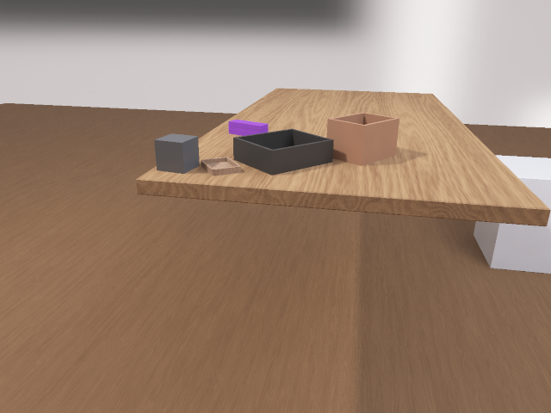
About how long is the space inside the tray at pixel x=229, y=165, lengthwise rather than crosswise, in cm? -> 6.5
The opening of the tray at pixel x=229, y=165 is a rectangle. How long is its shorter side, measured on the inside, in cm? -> 4.9
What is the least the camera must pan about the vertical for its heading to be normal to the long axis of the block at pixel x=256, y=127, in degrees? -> 33
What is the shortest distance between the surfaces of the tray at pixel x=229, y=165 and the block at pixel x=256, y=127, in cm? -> 22.2
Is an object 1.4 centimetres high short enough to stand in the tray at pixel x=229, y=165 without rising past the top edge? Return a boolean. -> False
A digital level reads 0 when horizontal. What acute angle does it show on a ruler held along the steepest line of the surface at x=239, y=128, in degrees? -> 90
